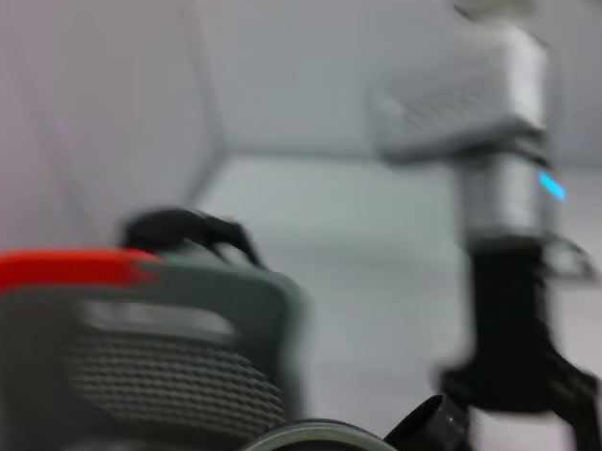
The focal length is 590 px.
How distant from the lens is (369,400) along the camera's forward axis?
50.9cm

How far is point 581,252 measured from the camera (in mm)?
648

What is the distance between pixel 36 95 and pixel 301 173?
0.394 m

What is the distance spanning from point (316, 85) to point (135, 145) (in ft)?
0.898

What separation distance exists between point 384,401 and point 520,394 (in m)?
0.180

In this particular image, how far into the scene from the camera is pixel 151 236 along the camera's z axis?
1.778 ft

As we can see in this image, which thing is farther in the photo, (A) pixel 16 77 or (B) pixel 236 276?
(A) pixel 16 77

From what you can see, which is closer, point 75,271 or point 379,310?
point 75,271

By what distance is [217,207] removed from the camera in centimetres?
79.1

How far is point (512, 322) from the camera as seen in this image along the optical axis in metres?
0.347

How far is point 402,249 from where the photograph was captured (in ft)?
2.222

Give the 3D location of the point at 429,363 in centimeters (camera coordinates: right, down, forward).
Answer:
(11.6, 12.6, 53.6)

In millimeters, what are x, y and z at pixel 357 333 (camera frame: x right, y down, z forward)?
(56, 106, 575)

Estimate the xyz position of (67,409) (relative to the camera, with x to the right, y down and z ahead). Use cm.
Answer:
(-18.8, 14.9, 47.6)

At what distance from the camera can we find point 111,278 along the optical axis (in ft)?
1.315

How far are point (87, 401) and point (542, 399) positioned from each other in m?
0.340

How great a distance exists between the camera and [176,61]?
2.586ft

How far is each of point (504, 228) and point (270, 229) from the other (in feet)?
1.377

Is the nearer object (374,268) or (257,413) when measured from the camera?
(257,413)

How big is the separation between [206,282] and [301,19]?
0.512m

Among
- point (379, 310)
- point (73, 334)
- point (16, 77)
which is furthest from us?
point (379, 310)

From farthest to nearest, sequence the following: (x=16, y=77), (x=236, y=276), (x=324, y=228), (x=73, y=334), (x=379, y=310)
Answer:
(x=324, y=228) > (x=379, y=310) > (x=16, y=77) > (x=73, y=334) > (x=236, y=276)

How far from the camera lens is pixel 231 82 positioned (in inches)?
33.96
